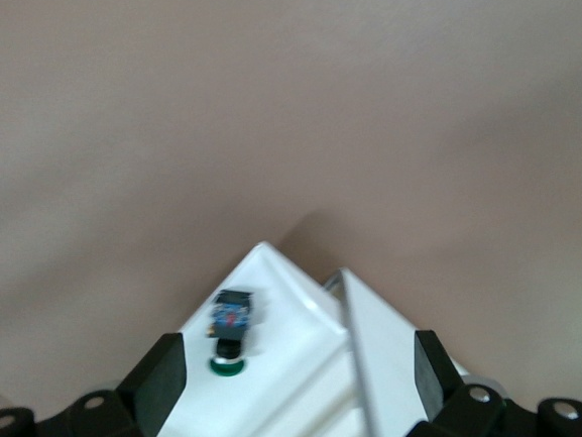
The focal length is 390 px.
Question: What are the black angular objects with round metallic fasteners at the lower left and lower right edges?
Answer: The fingers of a gripper.

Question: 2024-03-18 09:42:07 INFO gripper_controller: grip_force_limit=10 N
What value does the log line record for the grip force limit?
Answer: The log line records a grip force limit of 10 N.

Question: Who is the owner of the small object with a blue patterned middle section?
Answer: The photo does not show who owns that object, so this cannot be determined.

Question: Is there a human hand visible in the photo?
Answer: No, there is not.

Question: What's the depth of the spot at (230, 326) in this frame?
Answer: about 14.8in

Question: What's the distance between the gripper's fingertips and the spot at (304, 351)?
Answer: about 10.9in

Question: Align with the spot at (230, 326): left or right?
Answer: left

